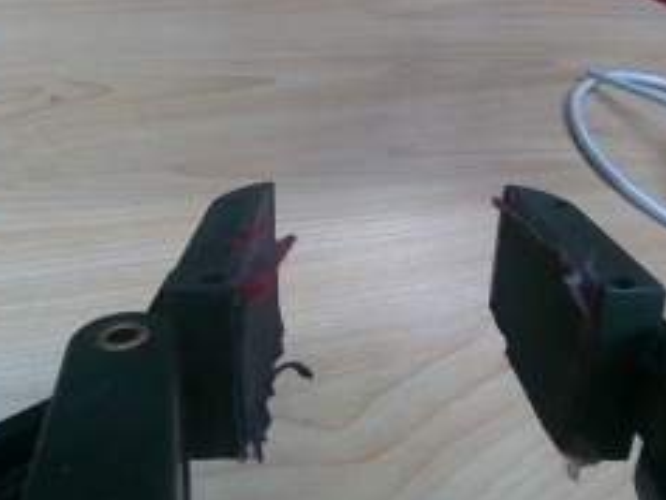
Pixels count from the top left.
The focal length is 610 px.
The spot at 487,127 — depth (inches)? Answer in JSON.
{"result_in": 11.5}

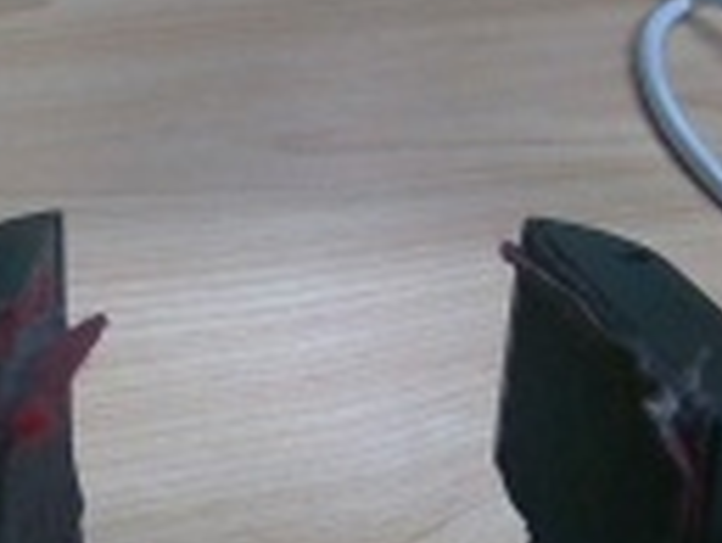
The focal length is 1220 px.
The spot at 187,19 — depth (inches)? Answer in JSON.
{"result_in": 11.2}

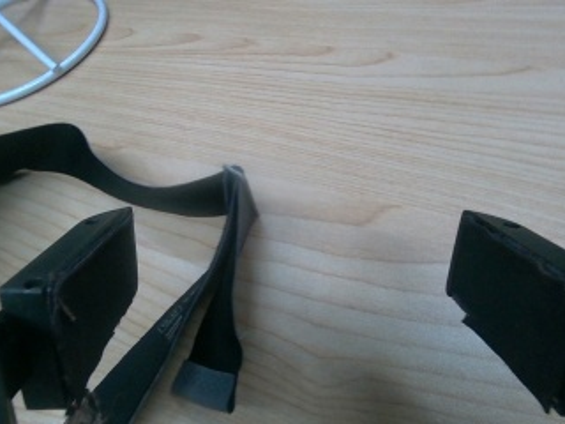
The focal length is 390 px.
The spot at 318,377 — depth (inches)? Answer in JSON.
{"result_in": 5.1}

